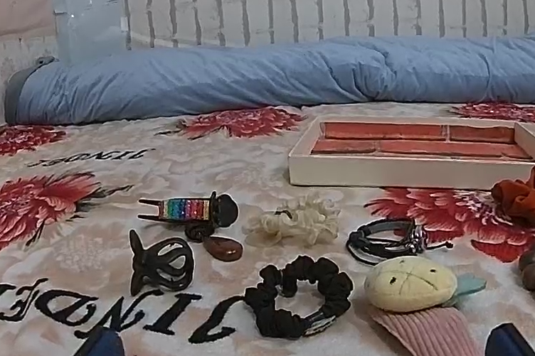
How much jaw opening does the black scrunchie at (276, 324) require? 0.065 m
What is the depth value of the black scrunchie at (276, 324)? 0.258 m
